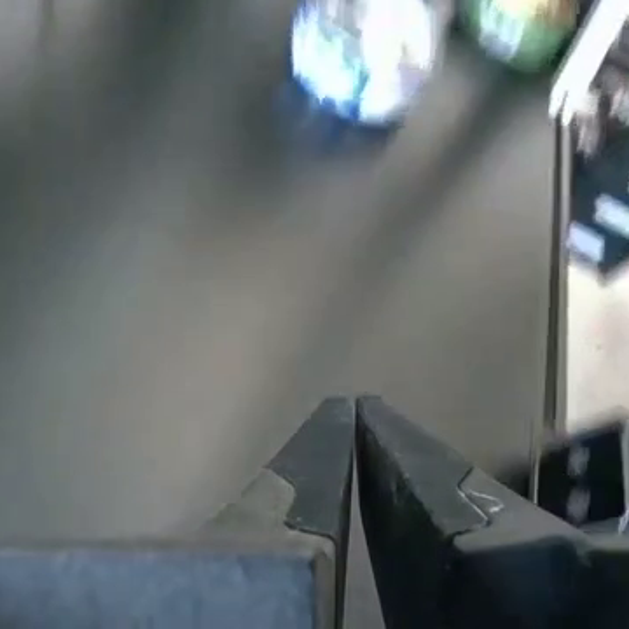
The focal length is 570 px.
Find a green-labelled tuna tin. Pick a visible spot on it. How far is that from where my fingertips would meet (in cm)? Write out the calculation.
Where the fingertips would meet: pixel (354, 418), depth ≈ 11.0 cm
Green-labelled tuna tin: pixel (519, 28), depth ≈ 40.6 cm
Forward = object depth - fingertip depth = 40.6 - 11.0 = 29.6 cm
Right of the fingertips ≈ 14.7 cm
Down from the fingertips ≈ -23.0 cm
Total distance = √(forward² + right² + down²) = √(29.6² + 14.7² + (-23.0)²) = 40.3 cm
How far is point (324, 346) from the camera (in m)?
0.235
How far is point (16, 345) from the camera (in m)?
0.190
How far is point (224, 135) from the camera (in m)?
0.274
